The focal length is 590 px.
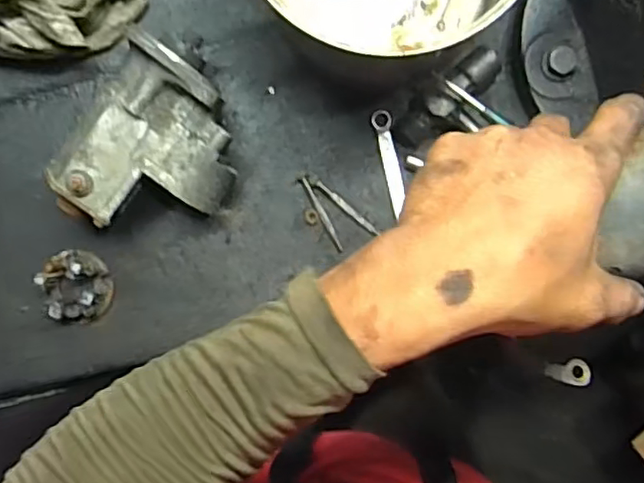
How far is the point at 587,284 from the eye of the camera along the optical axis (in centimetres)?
26.3

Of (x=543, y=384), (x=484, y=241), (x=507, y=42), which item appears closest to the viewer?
(x=484, y=241)

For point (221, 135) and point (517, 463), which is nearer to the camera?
point (221, 135)

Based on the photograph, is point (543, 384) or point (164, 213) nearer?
point (164, 213)

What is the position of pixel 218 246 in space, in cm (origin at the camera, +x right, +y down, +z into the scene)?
(-10.3, 0.5, 59.1)

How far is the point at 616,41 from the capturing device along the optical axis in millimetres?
481

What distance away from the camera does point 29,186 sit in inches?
23.58

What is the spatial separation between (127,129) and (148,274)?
161mm

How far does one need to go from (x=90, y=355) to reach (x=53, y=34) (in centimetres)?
30.6

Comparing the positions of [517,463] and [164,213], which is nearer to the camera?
[164,213]

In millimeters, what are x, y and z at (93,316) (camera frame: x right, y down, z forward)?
(-228, 75, 593)

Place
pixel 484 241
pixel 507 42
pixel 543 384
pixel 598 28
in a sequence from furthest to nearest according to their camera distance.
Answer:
pixel 543 384 → pixel 507 42 → pixel 598 28 → pixel 484 241

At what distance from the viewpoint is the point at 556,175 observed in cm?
25.1

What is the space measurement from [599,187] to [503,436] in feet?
4.18

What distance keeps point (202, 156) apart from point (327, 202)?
0.440ft

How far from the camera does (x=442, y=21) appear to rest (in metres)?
0.57

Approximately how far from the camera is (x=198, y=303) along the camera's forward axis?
1.955ft

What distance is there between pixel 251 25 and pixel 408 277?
0.42 m

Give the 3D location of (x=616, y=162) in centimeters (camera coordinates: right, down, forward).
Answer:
(12.9, -3.5, 26.0)

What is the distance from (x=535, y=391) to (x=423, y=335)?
1277mm

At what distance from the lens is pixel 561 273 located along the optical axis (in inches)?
9.79

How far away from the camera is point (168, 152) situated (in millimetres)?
508

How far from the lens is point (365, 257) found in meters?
0.26
